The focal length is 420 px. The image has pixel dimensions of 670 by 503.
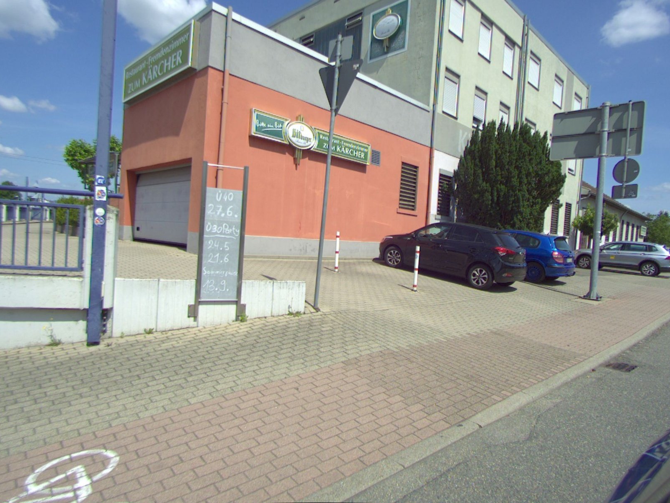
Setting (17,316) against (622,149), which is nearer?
(17,316)

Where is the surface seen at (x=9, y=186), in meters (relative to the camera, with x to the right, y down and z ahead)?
(-3.86, -0.74, 4.81)

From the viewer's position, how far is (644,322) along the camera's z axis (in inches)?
314

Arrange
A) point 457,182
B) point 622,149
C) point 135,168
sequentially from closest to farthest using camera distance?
point 622,149
point 135,168
point 457,182

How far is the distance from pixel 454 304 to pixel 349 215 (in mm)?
5157

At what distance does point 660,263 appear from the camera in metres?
21.0

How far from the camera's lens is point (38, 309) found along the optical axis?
15.3 feet

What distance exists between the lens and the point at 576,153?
36.5 feet

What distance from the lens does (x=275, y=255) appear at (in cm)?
1020

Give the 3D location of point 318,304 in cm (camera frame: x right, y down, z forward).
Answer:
(-25, 77, 630)

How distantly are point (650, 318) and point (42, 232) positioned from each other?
10279 millimetres

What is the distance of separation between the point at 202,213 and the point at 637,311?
30.0ft

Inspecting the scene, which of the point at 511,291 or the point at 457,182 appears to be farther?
the point at 457,182

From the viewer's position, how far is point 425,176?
15.0 m

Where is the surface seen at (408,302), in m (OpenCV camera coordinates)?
(1.33, 0.89, 7.62)

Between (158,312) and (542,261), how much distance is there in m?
10.9

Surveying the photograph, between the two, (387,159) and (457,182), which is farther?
(457,182)

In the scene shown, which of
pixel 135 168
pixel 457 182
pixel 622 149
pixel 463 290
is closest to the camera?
pixel 463 290

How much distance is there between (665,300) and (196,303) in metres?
11.5

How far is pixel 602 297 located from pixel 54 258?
11.4 meters

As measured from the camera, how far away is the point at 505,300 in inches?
357

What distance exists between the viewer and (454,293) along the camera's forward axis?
9.06 meters

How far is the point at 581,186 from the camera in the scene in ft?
91.6
